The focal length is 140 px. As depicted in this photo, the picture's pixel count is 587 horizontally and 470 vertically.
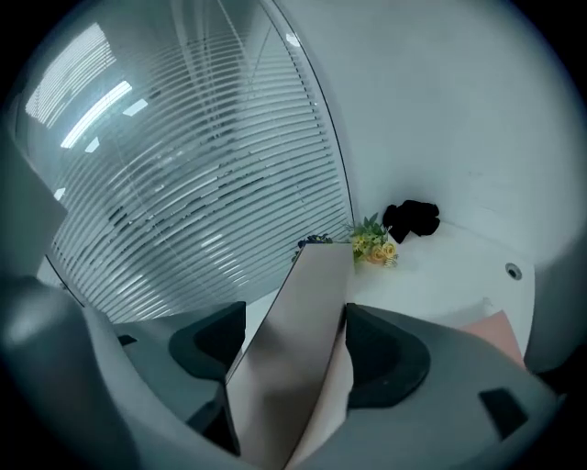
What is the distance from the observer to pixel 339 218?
0.49 m

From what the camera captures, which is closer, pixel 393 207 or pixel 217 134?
pixel 217 134

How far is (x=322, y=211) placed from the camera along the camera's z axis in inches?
17.88

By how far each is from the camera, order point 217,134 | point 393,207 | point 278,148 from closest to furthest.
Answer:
point 217,134 → point 278,148 → point 393,207

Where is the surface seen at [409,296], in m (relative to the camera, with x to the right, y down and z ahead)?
(0.280, 0.148, 0.267)

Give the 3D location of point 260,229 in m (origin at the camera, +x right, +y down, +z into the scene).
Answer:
(-0.096, -0.016, 0.387)

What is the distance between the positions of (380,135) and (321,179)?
282 mm

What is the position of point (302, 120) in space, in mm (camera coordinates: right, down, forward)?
(22, -332, 335)

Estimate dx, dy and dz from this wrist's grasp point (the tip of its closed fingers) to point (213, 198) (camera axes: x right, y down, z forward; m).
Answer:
(-0.196, -0.145, 0.205)

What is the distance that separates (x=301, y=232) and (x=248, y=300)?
29.0 centimetres

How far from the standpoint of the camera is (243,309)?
0.08 meters

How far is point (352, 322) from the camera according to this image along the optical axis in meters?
0.07

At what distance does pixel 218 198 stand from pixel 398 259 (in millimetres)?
536

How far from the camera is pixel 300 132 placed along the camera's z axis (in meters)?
0.35

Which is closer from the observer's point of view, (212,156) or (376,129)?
(212,156)

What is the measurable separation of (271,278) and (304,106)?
545 millimetres

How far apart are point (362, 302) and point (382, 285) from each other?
72 millimetres

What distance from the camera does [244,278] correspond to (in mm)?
409

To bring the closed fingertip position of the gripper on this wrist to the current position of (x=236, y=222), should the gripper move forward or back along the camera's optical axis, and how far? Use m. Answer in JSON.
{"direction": "forward", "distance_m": 0.247}

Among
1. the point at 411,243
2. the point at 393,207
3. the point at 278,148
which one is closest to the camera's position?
the point at 278,148

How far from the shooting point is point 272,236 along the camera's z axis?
0.41 metres

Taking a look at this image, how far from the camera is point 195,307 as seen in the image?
36.8cm

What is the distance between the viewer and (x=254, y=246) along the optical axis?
0.39 metres

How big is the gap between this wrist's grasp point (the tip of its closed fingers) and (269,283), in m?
0.36

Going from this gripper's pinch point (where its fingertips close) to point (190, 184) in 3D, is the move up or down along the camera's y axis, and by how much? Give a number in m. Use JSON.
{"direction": "up", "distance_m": 0.176}

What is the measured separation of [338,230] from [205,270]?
456mm

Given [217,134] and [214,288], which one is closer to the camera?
[217,134]
